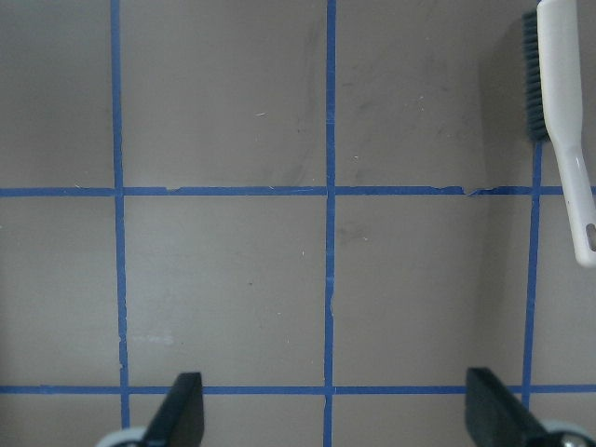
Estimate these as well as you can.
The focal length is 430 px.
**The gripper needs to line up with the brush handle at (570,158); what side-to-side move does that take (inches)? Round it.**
right: 10 in

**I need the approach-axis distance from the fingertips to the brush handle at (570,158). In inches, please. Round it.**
11 in

